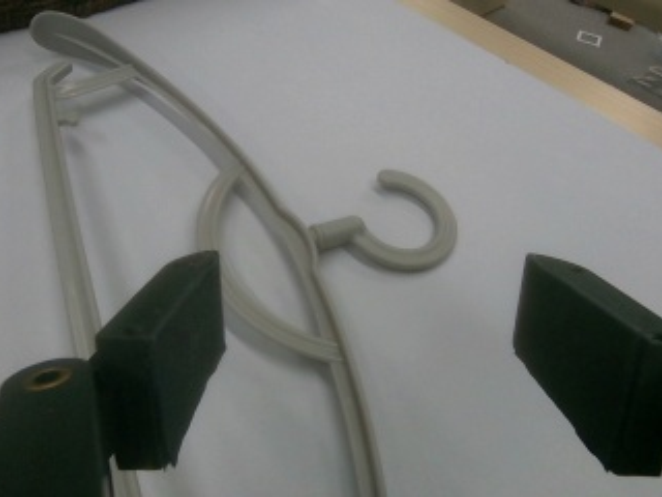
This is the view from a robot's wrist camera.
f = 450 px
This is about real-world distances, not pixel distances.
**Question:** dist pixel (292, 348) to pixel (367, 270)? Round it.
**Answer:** 0.06 meters

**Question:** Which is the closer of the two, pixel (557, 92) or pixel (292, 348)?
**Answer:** pixel (292, 348)

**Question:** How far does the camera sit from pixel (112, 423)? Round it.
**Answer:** 0.07 meters

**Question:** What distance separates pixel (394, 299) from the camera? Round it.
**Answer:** 0.21 meters

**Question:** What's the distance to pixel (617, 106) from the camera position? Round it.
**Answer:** 0.38 meters

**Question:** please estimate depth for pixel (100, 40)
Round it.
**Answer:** 0.28 meters

